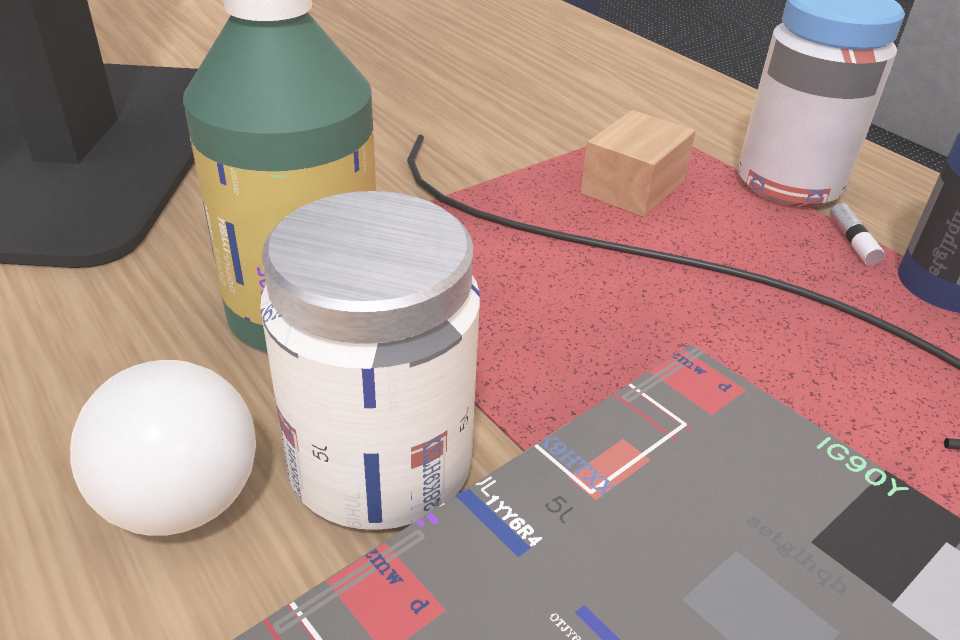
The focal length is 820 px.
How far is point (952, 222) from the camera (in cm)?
37.2
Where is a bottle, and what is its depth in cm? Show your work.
Position in the image: (272, 138)
Edge pixels: (199, 184), (373, 151)
Span in the image = √((373 - 199)² + (184 - 151)²) = 177 px
Actual span ≈ 6.7 cm
Depth = focal length × actual span / span in the image = 820 × 6.7 / 177 = 31.0 cm
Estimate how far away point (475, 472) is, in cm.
30.5
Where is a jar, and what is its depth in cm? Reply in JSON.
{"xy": [372, 355], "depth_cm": 23.0}
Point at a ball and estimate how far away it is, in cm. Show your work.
Position in the image: (162, 447)
Edge pixels: (101, 385), (224, 509)
Span in the image = √((224 - 101)² + (509 - 385)²) = 175 px
Actual span ≈ 5.4 cm
Depth = focal length × actual span / span in the image = 820 × 5.4 / 175 = 25.3 cm
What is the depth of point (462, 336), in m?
0.24
